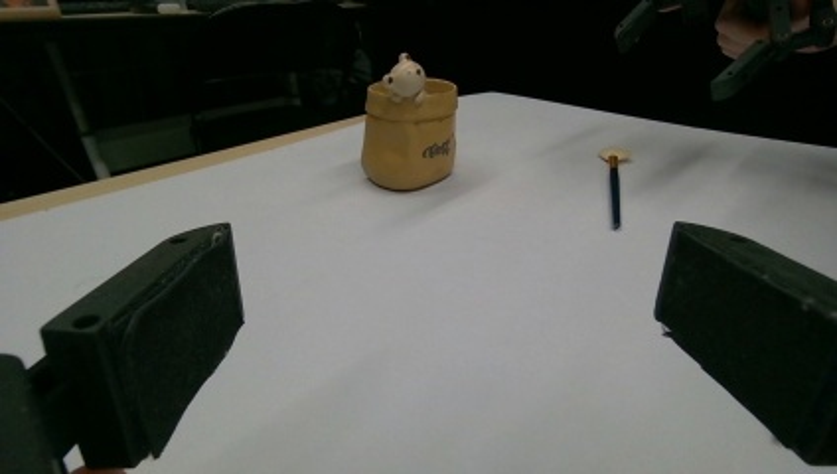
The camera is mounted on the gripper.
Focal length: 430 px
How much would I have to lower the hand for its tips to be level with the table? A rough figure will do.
93 mm.
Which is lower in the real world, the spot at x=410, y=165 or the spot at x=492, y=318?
The spot at x=492, y=318.
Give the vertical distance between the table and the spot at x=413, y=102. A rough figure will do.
74 mm.
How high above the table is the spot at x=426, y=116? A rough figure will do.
63 mm.
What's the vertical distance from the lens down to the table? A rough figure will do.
151 mm.
